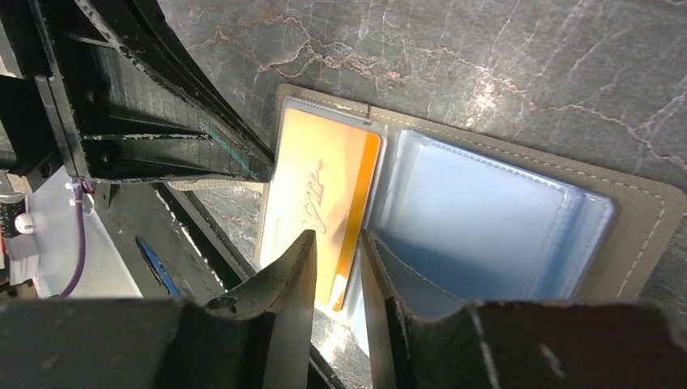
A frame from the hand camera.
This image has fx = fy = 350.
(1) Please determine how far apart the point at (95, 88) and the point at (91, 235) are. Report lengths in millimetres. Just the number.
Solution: 359
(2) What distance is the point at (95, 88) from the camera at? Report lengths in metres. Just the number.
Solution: 0.140
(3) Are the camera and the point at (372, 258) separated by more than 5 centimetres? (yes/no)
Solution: Yes
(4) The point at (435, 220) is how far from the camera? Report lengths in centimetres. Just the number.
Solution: 12.8
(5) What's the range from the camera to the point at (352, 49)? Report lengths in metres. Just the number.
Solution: 0.149
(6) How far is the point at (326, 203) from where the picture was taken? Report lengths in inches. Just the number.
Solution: 6.4
